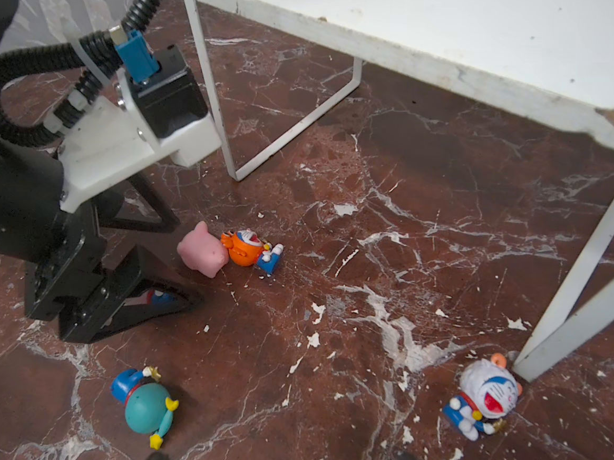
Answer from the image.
Using clock directions with 12 straight ahead, is the pink pig nearer 9 o'clock or 3 o'clock for someone in front of the camera facing it? Answer: 3 o'clock
If this photo were rotated a quarter turn clockwise, which part would the teal figurine end up in, top or bottom? Answer: top
Calling sorted(objects, key=lambda o: o.y) on pixel coordinates with y pointing down, which is first, the teal figurine or the pink pig? Answer: the pink pig
